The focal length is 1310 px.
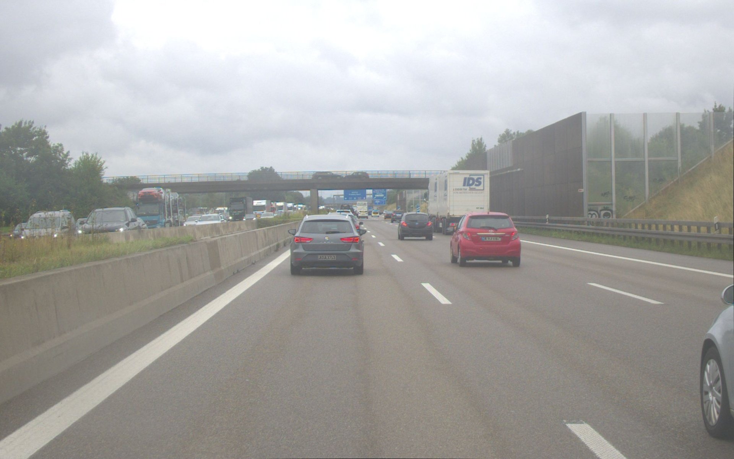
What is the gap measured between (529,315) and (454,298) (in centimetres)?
358

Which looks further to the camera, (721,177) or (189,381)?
(721,177)

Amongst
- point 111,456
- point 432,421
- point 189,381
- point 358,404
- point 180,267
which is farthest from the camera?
point 180,267

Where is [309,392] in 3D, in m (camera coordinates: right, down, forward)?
(-0.46, 1.40, 11.01)

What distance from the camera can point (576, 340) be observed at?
1545cm

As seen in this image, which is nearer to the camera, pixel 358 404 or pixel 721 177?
pixel 358 404

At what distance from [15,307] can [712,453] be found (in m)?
5.68

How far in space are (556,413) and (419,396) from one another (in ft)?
4.88

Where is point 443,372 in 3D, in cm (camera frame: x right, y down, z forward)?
(74, 138, 1228)

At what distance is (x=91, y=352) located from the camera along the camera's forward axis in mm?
13256

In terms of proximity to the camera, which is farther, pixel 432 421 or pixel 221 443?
pixel 432 421

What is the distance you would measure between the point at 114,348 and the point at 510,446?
6.80m

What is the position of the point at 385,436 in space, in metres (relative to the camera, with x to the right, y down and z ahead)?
(0.14, 1.43, 8.89)

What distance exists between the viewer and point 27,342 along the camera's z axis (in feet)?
35.9

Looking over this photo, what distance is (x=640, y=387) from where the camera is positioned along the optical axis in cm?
1158

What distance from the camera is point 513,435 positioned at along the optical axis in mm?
8874

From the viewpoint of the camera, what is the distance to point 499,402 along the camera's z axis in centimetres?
1049

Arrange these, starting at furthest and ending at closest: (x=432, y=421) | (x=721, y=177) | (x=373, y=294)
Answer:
(x=721, y=177)
(x=373, y=294)
(x=432, y=421)

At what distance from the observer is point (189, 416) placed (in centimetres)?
967

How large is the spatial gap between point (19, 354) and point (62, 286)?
185 centimetres

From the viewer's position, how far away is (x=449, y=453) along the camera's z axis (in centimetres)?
825

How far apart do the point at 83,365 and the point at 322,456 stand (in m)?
5.17

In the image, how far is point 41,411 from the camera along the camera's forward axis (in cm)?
981
